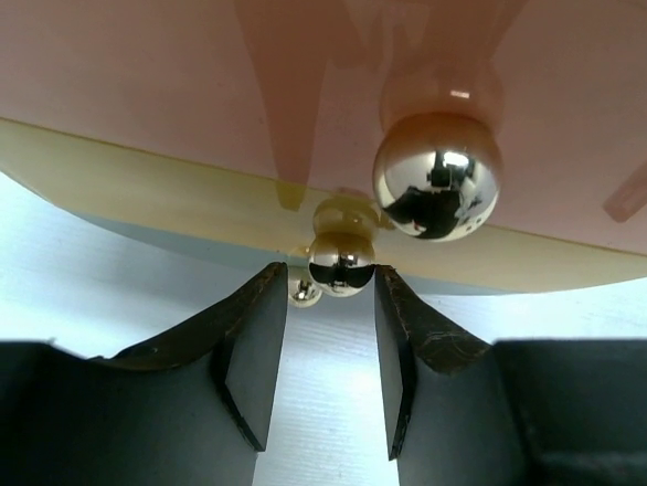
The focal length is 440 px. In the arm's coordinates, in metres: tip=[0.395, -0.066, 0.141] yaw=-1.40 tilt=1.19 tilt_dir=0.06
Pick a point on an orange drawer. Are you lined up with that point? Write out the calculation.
Orange drawer: at (165, 54)
Where the gripper would land if lowered vertically: (329, 274)
Gap right in the picture ≈ -0.048 m
Gap up in the picture ≈ 0.022 m
Picture right, in the arm's axes = (cos(yaw), sin(yaw)) = (cos(-1.40), sin(-1.40)) = (0.170, -0.985)
Picture up, in the arm's axes = (-sin(yaw), cos(yaw)) = (0.985, 0.170)
Move = gap right × picture right + gap up × picture up = -0.048 × (0.170, -0.985) + 0.022 × (0.985, 0.170) = (0.014, 0.051) m
New position = tip + move = (0.395, -0.066) + (0.014, 0.051) = (0.409, -0.015) m
Distance to move = √(0.014² + 0.051²) = 0.053 m
Lined up (within 0.02 m)? 0.053 ≥ 0.02, so no
